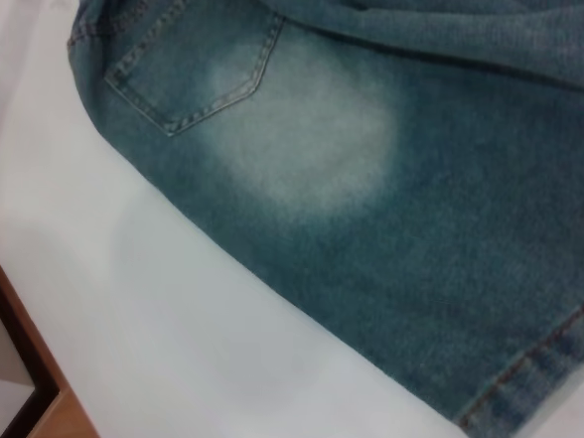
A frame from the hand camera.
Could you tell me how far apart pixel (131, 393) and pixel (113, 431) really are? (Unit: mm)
21 mm
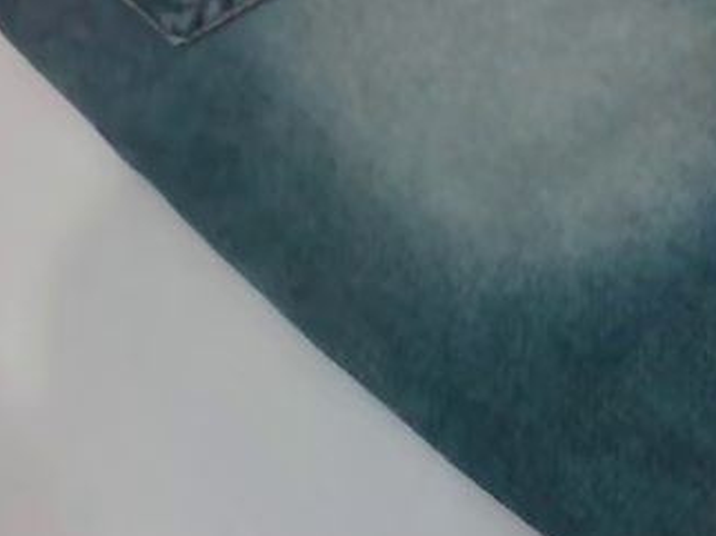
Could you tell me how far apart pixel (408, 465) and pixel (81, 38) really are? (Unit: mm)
169 mm
